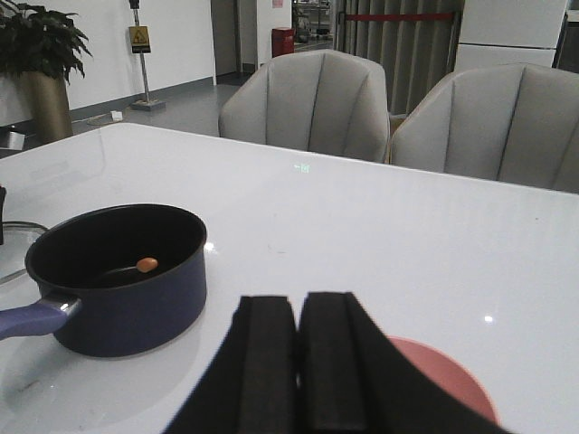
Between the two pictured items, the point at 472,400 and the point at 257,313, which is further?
the point at 472,400

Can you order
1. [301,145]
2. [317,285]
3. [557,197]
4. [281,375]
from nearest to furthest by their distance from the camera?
[281,375], [317,285], [557,197], [301,145]

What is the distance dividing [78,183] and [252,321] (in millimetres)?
804

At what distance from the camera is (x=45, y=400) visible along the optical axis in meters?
0.380

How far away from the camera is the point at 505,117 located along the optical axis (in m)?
1.061

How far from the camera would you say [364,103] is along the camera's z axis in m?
1.142

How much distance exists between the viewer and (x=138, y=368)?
0.411m

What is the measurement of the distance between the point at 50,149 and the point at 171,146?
0.842 feet

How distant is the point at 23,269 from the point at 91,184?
0.936ft

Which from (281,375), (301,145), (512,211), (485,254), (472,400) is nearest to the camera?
(281,375)

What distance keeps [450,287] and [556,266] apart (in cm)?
15.6

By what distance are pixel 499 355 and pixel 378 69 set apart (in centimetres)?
91.2

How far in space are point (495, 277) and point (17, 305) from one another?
0.556m

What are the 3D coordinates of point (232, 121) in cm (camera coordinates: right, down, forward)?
(-15.2, -23.9, 125.2)

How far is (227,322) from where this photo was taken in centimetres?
46.4

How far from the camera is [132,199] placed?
2.469ft

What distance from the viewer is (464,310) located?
492 mm

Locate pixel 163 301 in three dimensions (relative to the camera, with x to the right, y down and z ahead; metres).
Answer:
(-0.113, 0.087, 0.410)

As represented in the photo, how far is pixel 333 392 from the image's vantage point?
7.9 centimetres

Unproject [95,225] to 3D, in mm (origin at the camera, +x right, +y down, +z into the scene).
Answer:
(-219, 22, 512)

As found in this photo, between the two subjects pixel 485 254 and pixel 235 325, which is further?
pixel 485 254

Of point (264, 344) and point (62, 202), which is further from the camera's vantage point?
point (62, 202)

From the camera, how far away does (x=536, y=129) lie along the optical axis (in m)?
1.016
